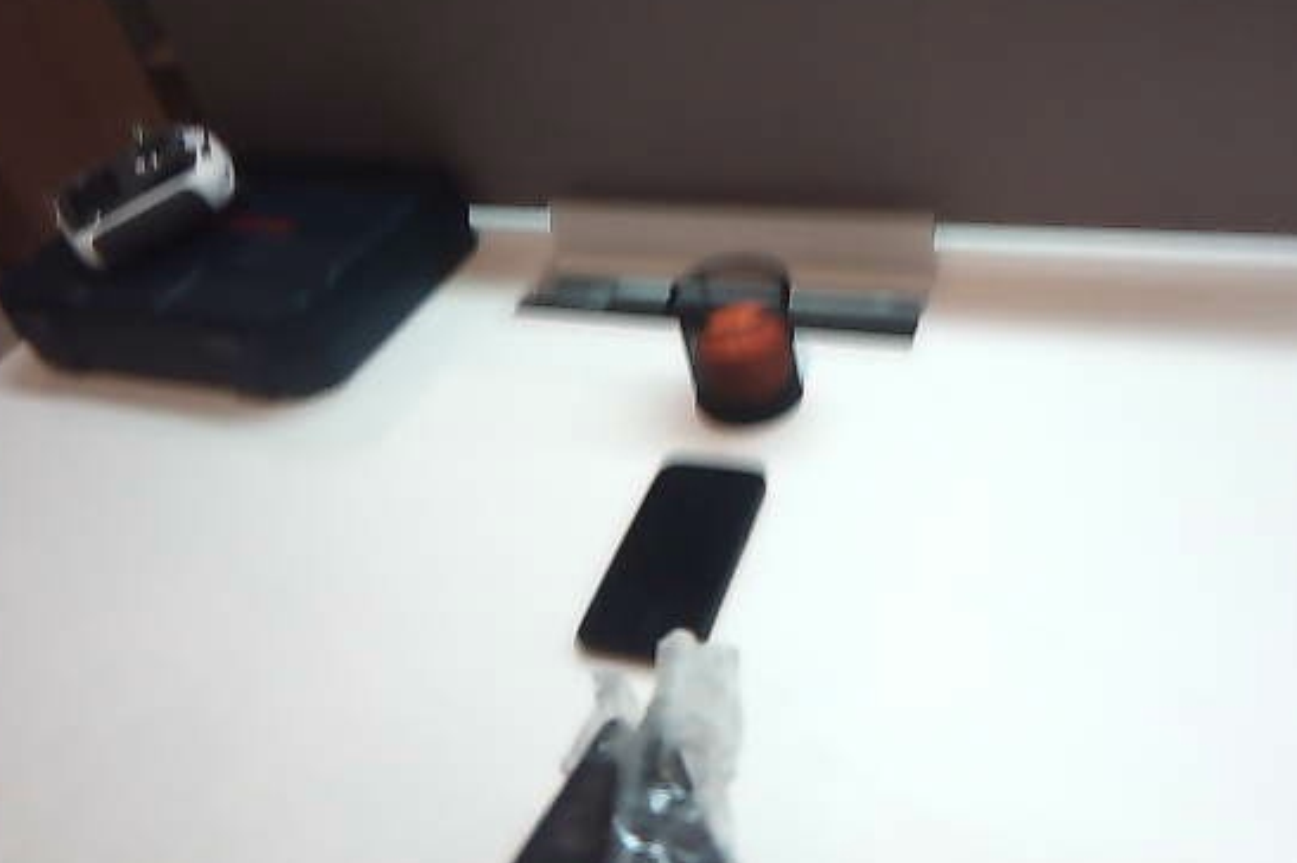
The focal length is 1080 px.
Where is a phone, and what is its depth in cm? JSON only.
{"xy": [667, 577], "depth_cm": 67.6}
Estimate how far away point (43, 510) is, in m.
0.87
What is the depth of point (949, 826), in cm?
52.9
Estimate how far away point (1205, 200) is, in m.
0.81
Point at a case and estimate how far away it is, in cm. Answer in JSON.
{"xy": [273, 302], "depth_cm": 88.4}
